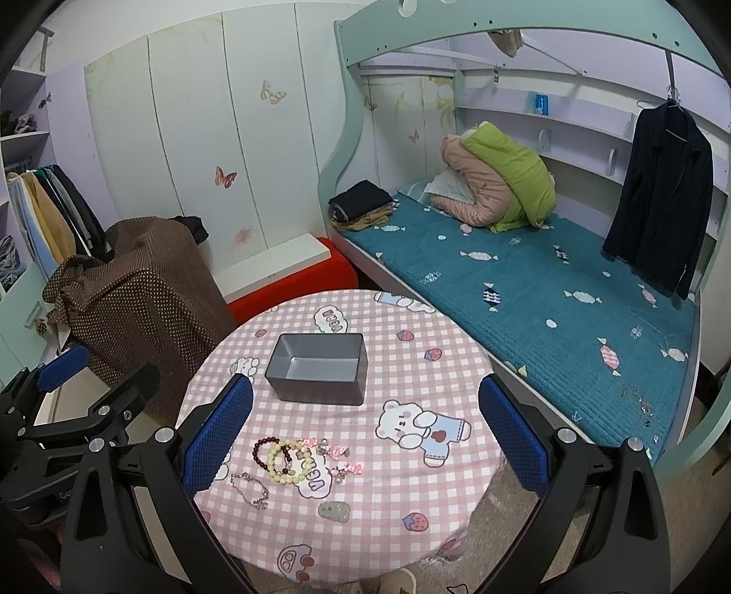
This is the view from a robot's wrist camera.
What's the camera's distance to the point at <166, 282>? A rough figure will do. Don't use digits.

seven hundred five millimetres

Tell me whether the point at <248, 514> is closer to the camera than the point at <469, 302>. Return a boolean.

true

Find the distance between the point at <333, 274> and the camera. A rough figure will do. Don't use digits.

one thousand four hundred sixty-five millimetres

